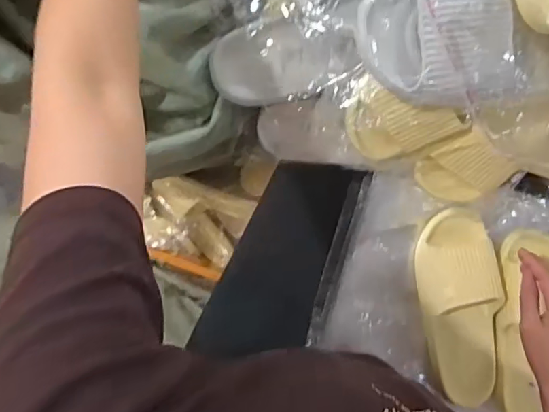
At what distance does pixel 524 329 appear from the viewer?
1.576 feet

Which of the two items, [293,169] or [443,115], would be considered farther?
[293,169]

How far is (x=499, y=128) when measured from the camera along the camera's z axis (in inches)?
18.39

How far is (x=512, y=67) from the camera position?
1.365ft

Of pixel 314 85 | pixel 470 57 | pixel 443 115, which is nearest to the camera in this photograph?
pixel 470 57

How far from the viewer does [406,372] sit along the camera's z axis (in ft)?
2.172

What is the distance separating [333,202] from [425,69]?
29.5 cm

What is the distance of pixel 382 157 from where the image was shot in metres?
0.540

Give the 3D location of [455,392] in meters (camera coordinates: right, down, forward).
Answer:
(0.240, 0.246, 0.637)

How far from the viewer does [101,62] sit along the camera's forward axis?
373 millimetres

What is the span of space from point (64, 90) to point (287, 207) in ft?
1.248

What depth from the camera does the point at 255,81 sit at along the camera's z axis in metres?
0.571

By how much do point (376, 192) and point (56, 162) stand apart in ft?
1.307

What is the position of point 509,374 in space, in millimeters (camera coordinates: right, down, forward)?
(313, 226, 626)

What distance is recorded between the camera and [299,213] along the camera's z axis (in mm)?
694

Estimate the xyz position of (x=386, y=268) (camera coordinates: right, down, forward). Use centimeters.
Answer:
(15.7, 8.6, 67.4)

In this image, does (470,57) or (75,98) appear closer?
(75,98)

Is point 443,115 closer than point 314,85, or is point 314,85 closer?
point 443,115

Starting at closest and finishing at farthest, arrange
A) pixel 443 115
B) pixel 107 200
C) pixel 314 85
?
pixel 107 200, pixel 443 115, pixel 314 85

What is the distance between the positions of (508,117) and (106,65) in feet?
1.181

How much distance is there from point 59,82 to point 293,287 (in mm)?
420

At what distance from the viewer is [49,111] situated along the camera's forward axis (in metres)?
0.351

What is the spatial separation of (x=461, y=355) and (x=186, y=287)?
0.747 metres
